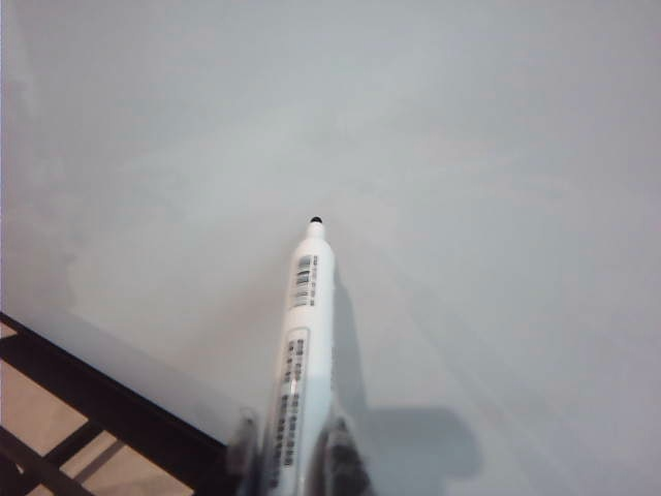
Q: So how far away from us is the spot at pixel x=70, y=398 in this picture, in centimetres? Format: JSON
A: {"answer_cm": 41.5}
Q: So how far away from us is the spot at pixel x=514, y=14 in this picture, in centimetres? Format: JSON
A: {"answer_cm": 17.8}
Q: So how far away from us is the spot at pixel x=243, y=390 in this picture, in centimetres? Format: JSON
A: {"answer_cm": 32.2}
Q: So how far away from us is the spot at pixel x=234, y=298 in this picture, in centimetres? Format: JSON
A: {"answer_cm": 29.8}
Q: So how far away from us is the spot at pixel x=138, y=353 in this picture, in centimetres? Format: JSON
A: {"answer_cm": 37.7}
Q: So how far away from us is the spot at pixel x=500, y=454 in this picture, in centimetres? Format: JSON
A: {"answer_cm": 22.6}
